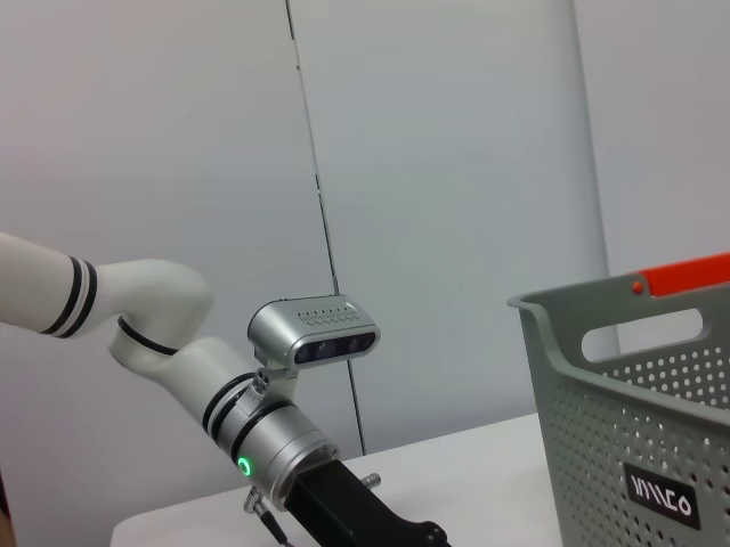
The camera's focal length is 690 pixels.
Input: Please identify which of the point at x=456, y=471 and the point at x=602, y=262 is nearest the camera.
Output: the point at x=456, y=471
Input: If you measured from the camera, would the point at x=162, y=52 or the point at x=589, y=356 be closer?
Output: the point at x=162, y=52
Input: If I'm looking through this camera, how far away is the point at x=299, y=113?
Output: 83.4 centimetres
